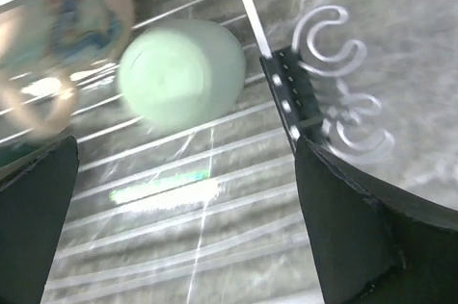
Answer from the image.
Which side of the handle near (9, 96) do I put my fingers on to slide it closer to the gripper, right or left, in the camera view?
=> left
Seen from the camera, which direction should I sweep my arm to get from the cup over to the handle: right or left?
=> left
